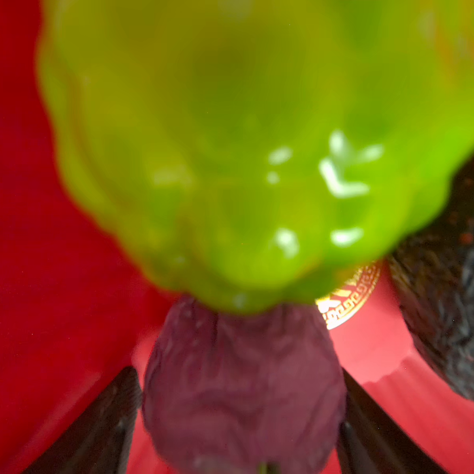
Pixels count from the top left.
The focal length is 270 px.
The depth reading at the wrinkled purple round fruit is seven centimetres.
